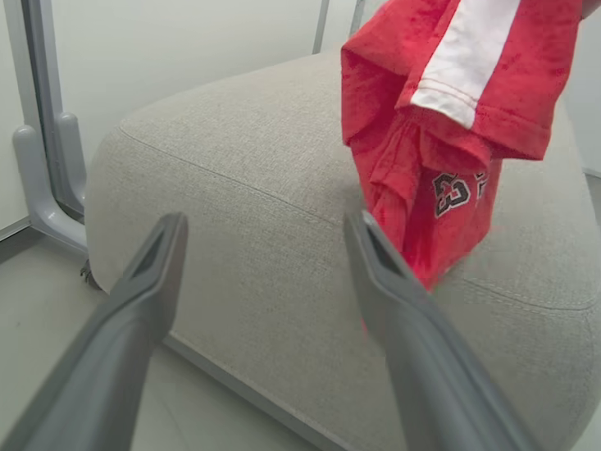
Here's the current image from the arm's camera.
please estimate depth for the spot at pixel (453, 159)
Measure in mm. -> approximately 240 mm
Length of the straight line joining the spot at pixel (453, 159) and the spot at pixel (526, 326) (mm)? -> approximately 144 mm
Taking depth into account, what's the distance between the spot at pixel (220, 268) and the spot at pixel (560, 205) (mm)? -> approximately 334 mm
